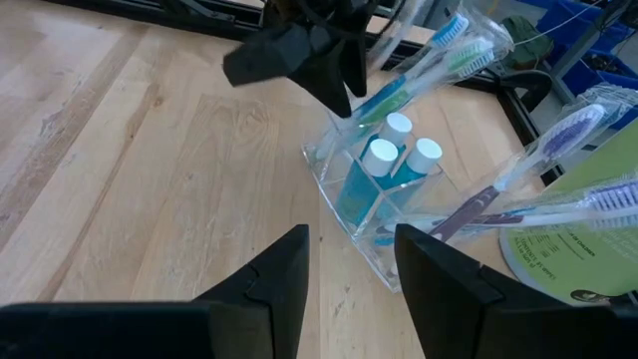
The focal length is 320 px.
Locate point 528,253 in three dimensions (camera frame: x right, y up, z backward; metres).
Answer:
(0.193, -0.067, -0.296)

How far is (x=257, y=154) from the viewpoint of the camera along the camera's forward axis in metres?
0.338

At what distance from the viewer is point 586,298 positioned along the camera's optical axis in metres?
0.278

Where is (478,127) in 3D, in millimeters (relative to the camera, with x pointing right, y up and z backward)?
(229, 78, -463)

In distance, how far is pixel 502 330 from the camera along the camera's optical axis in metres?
0.053

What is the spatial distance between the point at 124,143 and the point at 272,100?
0.170m

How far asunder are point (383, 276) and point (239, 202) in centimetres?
14.5

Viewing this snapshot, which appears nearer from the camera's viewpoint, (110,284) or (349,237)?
(110,284)

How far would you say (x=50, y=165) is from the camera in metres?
0.277

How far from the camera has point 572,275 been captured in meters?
0.269

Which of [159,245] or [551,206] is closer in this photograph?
[551,206]

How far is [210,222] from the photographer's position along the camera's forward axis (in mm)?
278

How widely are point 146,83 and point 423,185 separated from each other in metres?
0.323

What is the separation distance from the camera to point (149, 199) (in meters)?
0.278

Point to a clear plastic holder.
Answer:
(371,215)

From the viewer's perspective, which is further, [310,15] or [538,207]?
[310,15]

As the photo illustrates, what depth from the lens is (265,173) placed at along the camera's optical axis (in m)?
0.325

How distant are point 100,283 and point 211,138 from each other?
166 mm
